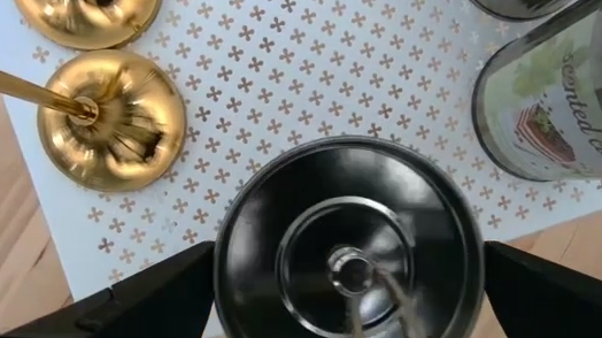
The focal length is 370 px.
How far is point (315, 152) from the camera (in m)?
0.10
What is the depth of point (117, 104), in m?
0.16
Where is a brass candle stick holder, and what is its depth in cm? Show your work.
Position in the image: (110, 110)
Edges: (66, 63), (68, 175)
Size in the image = √((68 - 66)² + (175 - 63)²) = 112 px
Physical size ≈ 5.1 cm
Distance = focal length × physical size / size in the image = 370 × 5.1 / 112 = 16.8 cm
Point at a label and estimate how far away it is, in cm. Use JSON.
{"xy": [554, 137], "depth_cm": 14.4}
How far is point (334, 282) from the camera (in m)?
0.10
